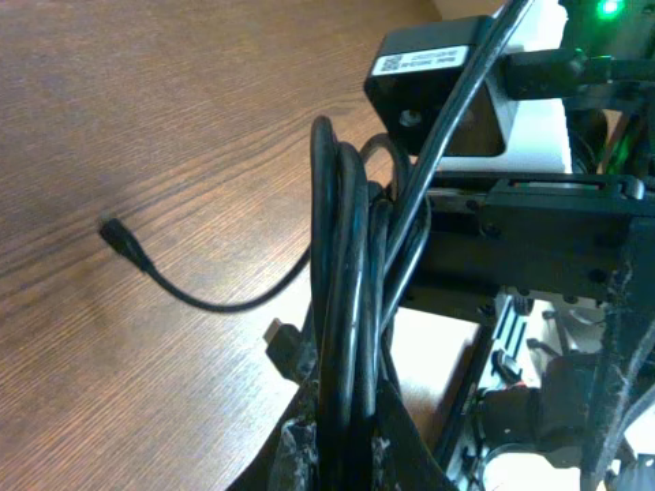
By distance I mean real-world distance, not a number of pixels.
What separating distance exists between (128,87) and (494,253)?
0.302 m

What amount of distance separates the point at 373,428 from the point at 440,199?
105 millimetres

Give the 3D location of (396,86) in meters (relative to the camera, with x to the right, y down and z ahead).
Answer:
(0.022, -0.051, 0.141)

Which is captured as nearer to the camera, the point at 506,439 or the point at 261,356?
the point at 261,356

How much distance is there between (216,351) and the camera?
12.63 inches

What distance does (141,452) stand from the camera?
271 mm

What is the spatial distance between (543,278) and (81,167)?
0.286m

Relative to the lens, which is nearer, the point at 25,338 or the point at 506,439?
the point at 25,338

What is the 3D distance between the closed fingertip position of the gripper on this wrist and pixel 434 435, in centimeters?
39.5

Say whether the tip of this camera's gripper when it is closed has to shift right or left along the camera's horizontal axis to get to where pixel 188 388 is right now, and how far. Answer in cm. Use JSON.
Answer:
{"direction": "left", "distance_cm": 9.7}

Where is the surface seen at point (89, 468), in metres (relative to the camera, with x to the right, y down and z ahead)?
(-0.132, 0.124, 0.252)

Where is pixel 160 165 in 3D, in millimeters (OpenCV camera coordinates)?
(-123, -59, 336)

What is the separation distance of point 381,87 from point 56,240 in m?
0.230

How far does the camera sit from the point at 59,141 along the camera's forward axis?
0.296 metres

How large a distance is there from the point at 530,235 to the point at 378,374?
0.090m

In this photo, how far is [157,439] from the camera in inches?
10.98

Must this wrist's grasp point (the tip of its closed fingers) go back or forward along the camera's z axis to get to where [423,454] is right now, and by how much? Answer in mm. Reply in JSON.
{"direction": "back", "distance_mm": 33}

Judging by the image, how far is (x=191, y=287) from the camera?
323 mm

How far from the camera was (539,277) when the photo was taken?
0.153 meters

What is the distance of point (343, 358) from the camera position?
81mm

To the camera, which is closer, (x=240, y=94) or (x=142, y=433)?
(x=142, y=433)

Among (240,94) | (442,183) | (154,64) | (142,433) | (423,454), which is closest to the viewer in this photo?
(423,454)

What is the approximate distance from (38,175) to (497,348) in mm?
484

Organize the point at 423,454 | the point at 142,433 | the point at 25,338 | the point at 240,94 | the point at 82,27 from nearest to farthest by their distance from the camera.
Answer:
the point at 423,454 → the point at 25,338 → the point at 142,433 → the point at 82,27 → the point at 240,94

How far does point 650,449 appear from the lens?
32.4 centimetres

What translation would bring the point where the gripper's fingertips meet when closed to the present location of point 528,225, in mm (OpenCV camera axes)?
(64, -41, 52)

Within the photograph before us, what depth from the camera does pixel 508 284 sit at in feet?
0.521
